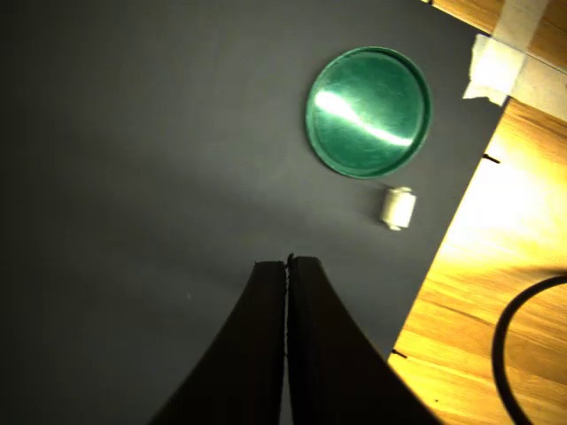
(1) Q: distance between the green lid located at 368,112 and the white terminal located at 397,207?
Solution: ~0.060 meters
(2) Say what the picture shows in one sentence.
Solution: A round green lid-like object and a small white piece lie on a dark mat over a wooden surface, with a dark gripper at the bottom, whitish tape at the top right and a cable on the right.
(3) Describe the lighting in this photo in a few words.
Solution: Uneven, with bright glare at right
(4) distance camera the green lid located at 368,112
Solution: ~0.324 meters
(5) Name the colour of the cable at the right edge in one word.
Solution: Black
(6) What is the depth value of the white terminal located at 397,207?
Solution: ~0.326 meters
